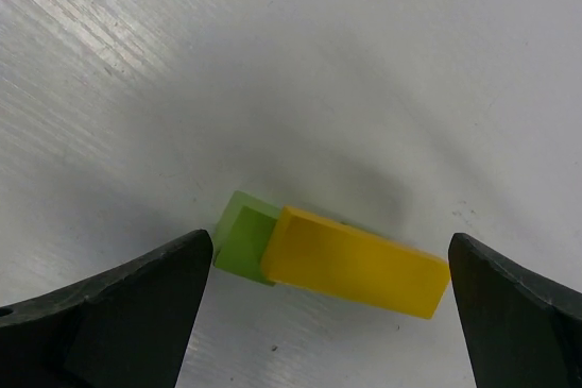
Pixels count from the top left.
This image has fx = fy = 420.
Looking at the yellow bar at pixel (356, 263), how wide is it? Tell me briefly.
That'd be about 26 millimeters.
The green block at pixel (241, 239) — depth? Tell me briefly.
Estimated at 150 millimeters.
